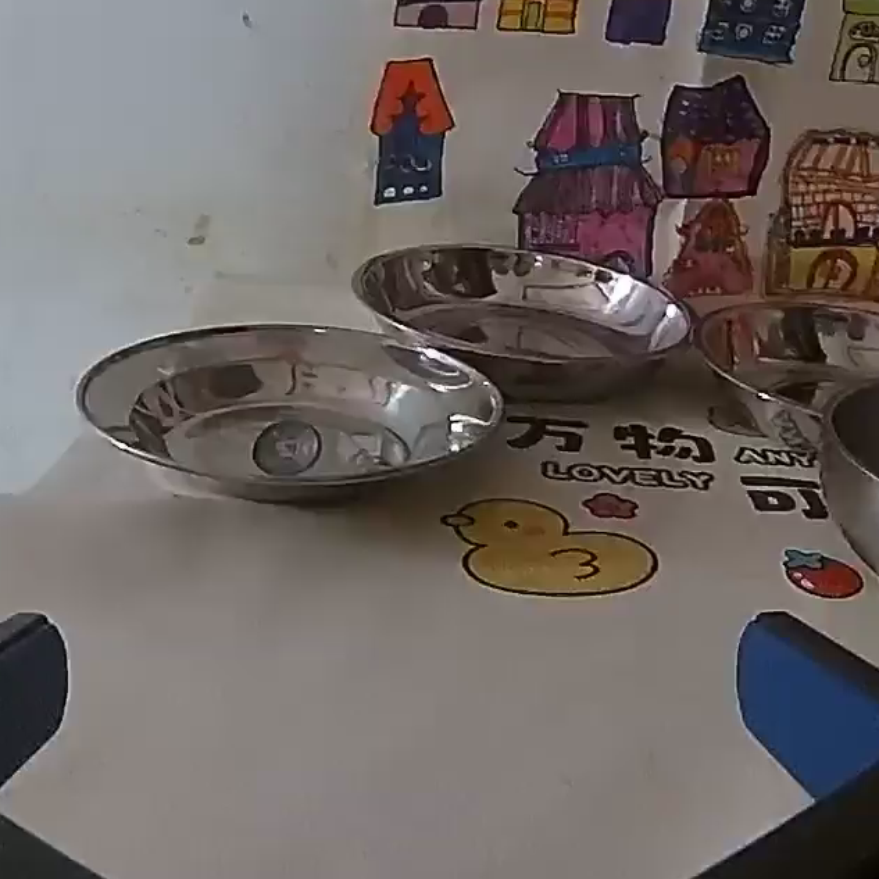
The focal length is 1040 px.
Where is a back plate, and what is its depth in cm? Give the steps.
Location: (538, 313)
Opposite edges: (355, 292), (671, 355)
Size in pixels = √((671 - 355)² + (355 - 292)²) = 322 px
Actual size ≈ 14.8 cm
Distance = focal length · actual size / size in pixels = 1040 · 14.8 / 322 = 47.8 cm
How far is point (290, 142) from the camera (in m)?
0.565
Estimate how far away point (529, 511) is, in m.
0.357
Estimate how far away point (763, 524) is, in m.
0.353
